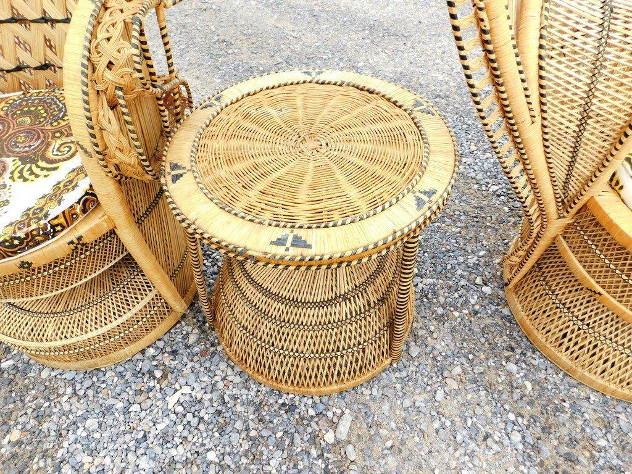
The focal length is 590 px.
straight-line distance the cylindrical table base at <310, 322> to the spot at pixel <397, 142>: 44 cm.
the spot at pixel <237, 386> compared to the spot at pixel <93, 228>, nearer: The spot at pixel <93, 228>.
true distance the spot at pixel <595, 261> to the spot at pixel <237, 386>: 87 cm.
